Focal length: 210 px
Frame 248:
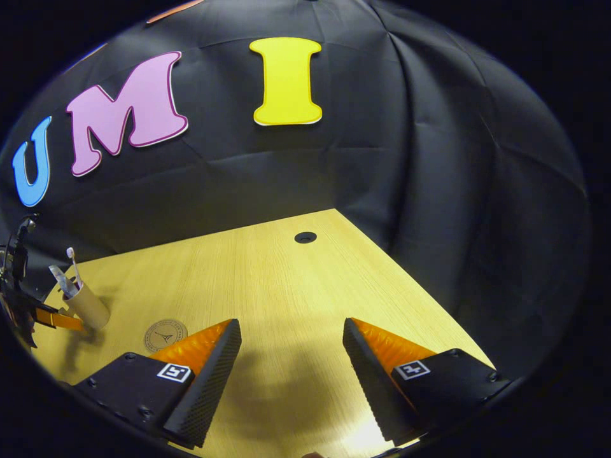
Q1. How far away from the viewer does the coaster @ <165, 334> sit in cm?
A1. 23.7 centimeters

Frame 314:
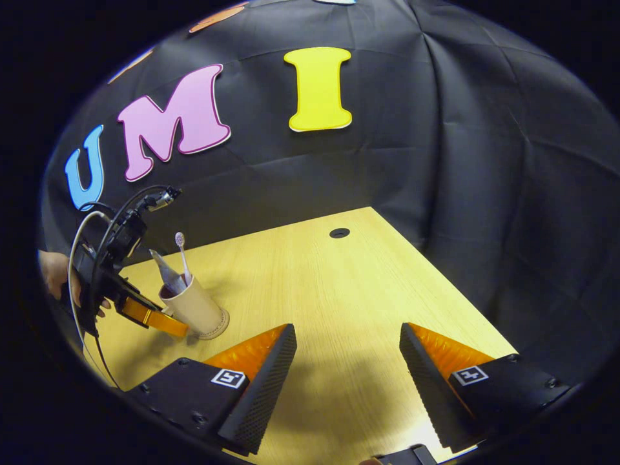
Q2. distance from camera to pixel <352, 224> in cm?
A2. 56.8 centimeters

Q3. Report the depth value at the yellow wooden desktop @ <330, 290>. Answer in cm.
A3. 34.8 centimeters

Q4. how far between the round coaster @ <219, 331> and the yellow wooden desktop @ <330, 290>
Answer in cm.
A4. 22.0 centimeters

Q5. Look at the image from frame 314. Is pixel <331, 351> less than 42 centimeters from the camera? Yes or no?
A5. yes

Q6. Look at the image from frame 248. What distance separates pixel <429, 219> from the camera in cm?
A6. 51.9 centimeters

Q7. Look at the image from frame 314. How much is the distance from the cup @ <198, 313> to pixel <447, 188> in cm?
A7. 69.0 centimeters

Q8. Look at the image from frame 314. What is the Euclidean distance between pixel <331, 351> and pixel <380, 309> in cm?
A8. 10.3 centimeters

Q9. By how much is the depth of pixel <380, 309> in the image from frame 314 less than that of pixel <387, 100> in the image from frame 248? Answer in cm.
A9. 17.1 centimeters

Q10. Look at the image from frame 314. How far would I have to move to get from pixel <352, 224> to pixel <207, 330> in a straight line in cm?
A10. 46.4 centimeters

